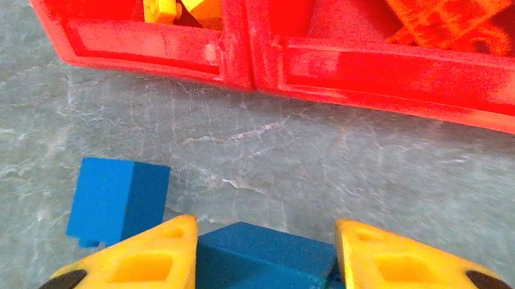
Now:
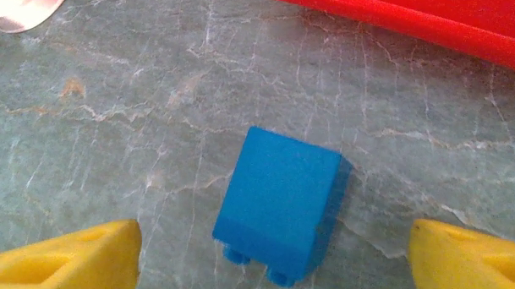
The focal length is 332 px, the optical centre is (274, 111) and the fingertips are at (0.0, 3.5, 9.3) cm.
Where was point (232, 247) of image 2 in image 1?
[80, 236]
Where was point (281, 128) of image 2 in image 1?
[125, 153]
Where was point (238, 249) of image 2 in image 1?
[83, 237]
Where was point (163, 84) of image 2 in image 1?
[42, 141]
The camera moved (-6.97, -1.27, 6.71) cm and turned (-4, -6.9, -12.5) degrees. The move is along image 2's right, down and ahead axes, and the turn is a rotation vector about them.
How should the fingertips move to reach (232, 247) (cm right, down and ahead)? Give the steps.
Match in image 1: (80, 236)
Lens distortion: small
Corrected for the turn = (80, 236) rotated by (4, 6.9, 12.5) degrees = (115, 167)
Shift in x = 115 - 232 = -117 px
Pixels from centre = 115 - 274 = -159 px
Depth = (focal length * move right - pixels from centre * move ahead) / shift = (332 * (-6.97) - (-159) * 6.71) / (-117) = (-2314.04 - (-1066.89)) / (-117) = -1247.15 / (-117) = 10.7 cm
Right of the camera = (x - centre x) * depth / focal length = (232 - 274) * 10.7 / 332 = -1.4 cm
Down from the camera = (y - centre y) * depth / focal length = (247 - 111) * 10.7 / 332 = 4.4 cm
From the fingertips = (right, down, depth) - fingertips = (-1.4, 4.4, 10.7) - (0.0, 3.5, 9.3) = (-1.4, 0.9, 1.4) cm
Between the fingers? maybe
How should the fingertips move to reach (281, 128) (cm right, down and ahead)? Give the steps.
Match in image 1: (125, 153)
Lens distortion: small
Corrected for the turn = (125, 153) rotated by (4, 6.9, 12.5) degrees = (168, 101)
Shift in x = 168 - 281 = -113 px
Pixels from centre = 168 - 274 = -106 px
Depth = (focal length * move right - pixels from centre * move ahead) / shift = (332 * (-6.97) - (-106) * 6.71) / (-113) = (-2314.04 - (-711.26)) / (-113) = -1602.78 / (-113) = 14.2 cm
Right of the camera = (x - centre x) * depth / focal length = (281 - 274) * 14.2 / 332 = 0.3 cm
Down from the camera = (y - centre y) * depth / focal length = (128 - 111) * 14.2 / 332 = 0.7 cm
From the fingertips = (right, down, depth) - fingertips = (0.3, 0.7, 14.2) - (0.0, 3.5, 9.3) = (0.3, -2.8, 4.9) cm
Between the fingers? no
